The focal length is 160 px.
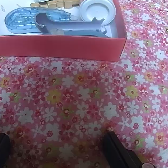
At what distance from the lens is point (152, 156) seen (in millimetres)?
115

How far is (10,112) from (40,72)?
4.5cm

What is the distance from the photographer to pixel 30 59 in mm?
152

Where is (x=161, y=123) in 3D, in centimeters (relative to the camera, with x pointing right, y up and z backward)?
(6.9, -3.3, -13.0)

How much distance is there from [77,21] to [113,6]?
43 millimetres

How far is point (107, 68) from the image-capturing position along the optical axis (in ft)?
0.508

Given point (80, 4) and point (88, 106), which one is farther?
point (80, 4)

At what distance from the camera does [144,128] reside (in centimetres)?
12.7

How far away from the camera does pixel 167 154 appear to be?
11.6cm

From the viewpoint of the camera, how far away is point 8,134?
4.45 inches

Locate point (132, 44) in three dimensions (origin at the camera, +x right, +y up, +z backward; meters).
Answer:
(0.056, 0.044, -0.177)

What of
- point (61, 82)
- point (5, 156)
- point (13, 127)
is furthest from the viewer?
point (61, 82)

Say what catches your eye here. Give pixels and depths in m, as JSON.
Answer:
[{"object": "white pill bottle", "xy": [96, 2], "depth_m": 0.157}, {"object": "blue tape dispenser", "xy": [29, 20], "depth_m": 0.168}, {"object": "pink box", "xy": [14, 50], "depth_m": 0.143}]

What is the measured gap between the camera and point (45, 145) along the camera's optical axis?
0.113 meters

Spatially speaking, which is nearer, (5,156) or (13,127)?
(5,156)

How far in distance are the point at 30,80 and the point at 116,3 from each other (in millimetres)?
128

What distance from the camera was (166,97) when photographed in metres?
0.144
